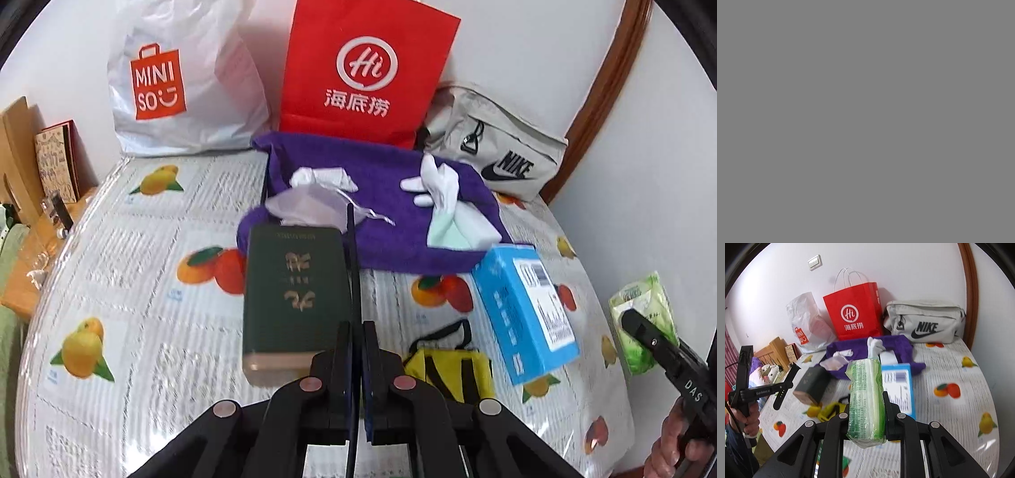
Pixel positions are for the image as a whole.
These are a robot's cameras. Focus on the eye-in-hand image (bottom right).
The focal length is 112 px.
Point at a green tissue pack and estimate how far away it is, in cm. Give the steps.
Position in the image: (865, 400)
Edge pixels: (849, 403), (883, 402)
Apparent span = √((883 − 849)² + (403 − 402)²) = 34 px
True span ≈ 2.7 cm
Depth = focal length × true span / apparent span = 112 × 2.7 / 34 = 8.9 cm
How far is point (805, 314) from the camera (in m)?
0.41
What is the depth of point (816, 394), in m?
0.30
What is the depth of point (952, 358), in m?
0.34
